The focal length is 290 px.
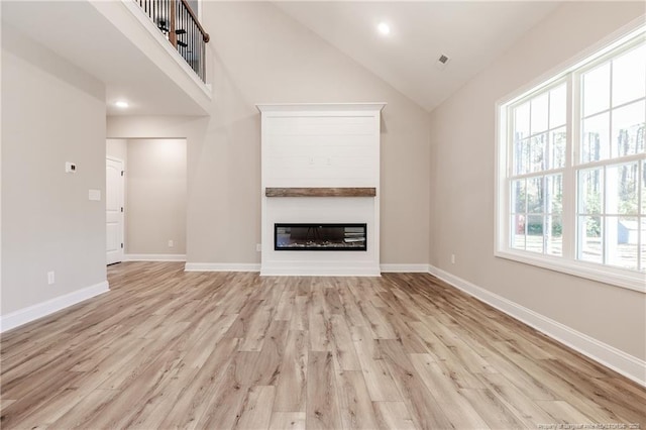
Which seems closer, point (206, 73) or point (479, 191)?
point (479, 191)

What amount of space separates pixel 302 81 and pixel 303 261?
3.07 metres

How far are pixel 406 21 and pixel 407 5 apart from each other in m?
0.22

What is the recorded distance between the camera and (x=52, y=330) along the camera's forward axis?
2.40 m

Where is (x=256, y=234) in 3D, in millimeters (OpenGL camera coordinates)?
(-1135, -338, -4934)

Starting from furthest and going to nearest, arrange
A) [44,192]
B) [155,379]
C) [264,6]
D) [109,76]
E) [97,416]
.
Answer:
[264,6] > [109,76] > [44,192] > [155,379] > [97,416]

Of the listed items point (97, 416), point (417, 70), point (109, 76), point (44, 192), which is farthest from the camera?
point (417, 70)

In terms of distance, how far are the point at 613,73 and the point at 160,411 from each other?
3.49 m

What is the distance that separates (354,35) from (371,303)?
3.88 meters

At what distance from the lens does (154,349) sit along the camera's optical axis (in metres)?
2.06

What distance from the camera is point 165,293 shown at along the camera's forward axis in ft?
11.6

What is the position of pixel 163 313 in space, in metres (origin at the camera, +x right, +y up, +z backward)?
(-1.56, -0.96, -2.81)

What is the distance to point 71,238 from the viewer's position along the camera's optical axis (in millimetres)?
3094

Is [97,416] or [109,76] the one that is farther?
[109,76]

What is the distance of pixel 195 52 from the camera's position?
4.99 metres

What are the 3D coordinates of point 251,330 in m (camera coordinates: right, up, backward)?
(-0.60, -0.97, -2.41)

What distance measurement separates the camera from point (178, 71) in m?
3.68

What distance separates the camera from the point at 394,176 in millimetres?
4961

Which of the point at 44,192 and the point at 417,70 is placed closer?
the point at 44,192

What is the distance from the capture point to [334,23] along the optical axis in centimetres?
440

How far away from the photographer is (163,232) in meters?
5.94

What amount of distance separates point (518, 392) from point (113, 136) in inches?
243

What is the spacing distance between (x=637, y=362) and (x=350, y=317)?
1906mm
